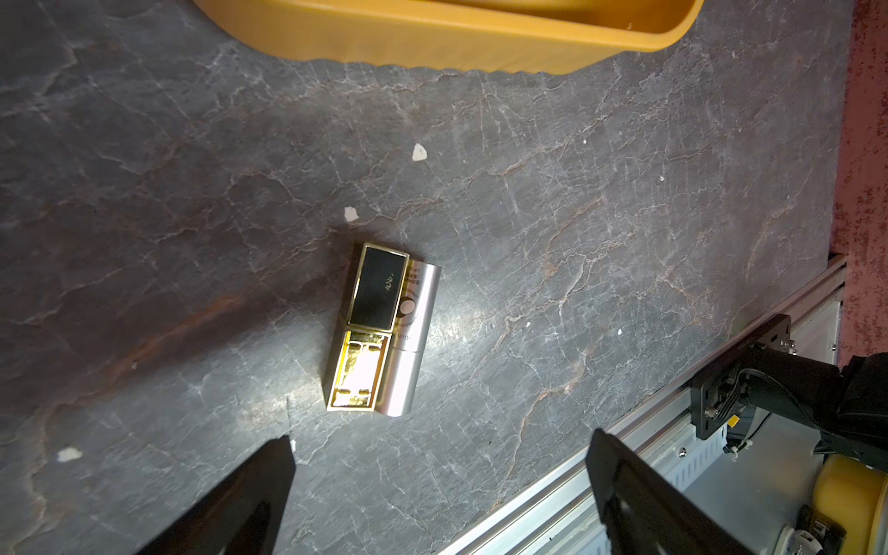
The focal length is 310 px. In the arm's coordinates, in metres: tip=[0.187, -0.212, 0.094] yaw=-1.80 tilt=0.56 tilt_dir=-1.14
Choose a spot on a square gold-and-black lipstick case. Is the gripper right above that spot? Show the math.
Square gold-and-black lipstick case: pixel (359, 351)
Spot straight below the gripper: (382, 368)
Error right in the image ~ -0.010 m
Error up in the image ~ 0.009 m
Image right, in the arm's axes = (cos(yaw), sin(yaw)) = (cos(-1.80), sin(-1.80)) = (-0.227, -0.974)
Image up, in the arm's axes = (-sin(yaw), cos(yaw)) = (0.974, -0.227)
Move = error right * image right + error up * image up = -0.010 * (-0.227, -0.974) + 0.009 * (0.974, -0.227) = (0.011, 0.008) m
New position = tip + move = (0.187, -0.212) + (0.011, 0.008) = (0.198, -0.204) m
Length of the move = sqrt(0.011**2 + 0.008**2) = 0.014 m
Lined up (within 0.02 m)? 0.014 < 0.02, so yes
